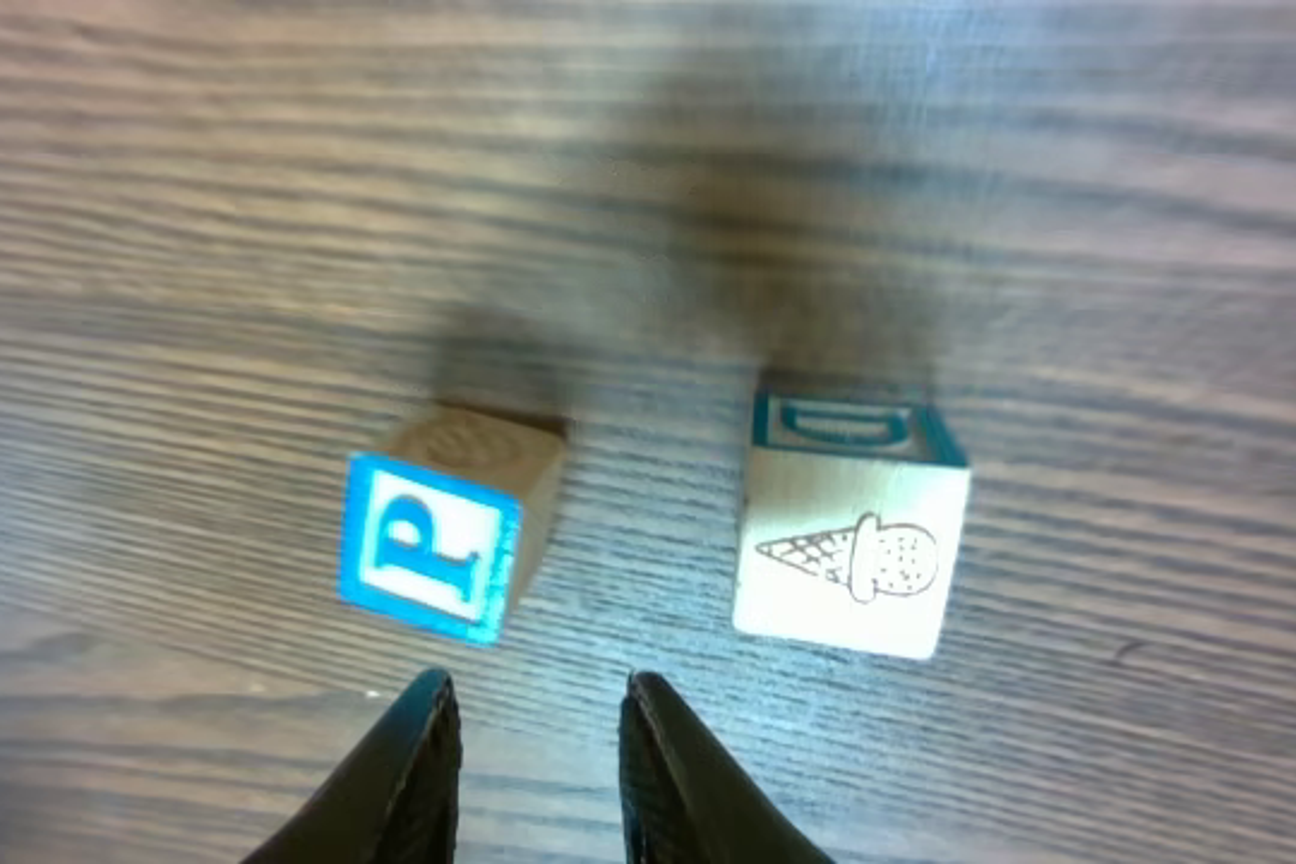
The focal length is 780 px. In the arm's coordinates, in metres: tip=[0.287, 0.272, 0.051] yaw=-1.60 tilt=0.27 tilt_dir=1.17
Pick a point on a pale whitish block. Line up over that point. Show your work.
Pale whitish block: pixel (860, 466)
Where the gripper would land: (615, 508)
Gap right in the picture ≈ 0.037 m
Gap up in the picture ≈ 0.024 m
Picture right, in the arm's axes = (cos(yaw), sin(yaw)) = (cos(-1.60), sin(-1.60)) = (-0.029, -1.000)
Picture up, in the arm's axes = (-sin(yaw), cos(yaw)) = (1.000, -0.029)
Move = gap right · picture right + gap up · picture up = 0.037 · (-0.029, -1.000) + 0.024 · (1.000, -0.029) = (0.023, -0.038) m
Goal = tip + move = (0.287, 0.272) + (0.023, -0.038) = (0.310, 0.234) m
Length of the move = √(0.023² + (-0.038)²) = 0.044 m
Lined up before moving (within 0.02 m)? 0.044 ≥ 0.02, so no
